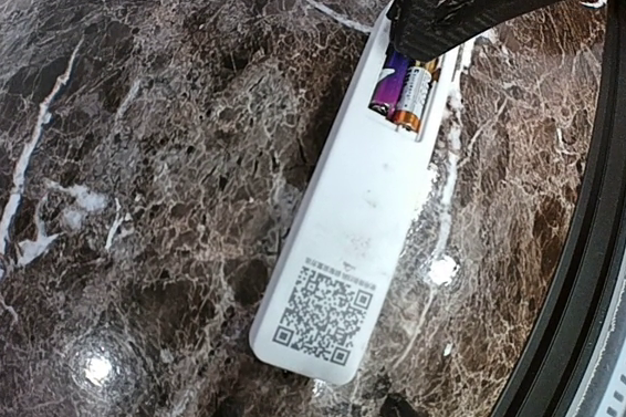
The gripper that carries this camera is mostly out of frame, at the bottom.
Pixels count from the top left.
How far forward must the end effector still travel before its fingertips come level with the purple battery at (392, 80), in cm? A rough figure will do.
8 centimetres.
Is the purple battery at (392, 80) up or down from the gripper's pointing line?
Up.
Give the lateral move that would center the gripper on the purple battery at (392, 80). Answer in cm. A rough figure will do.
Right: 3 centimetres.
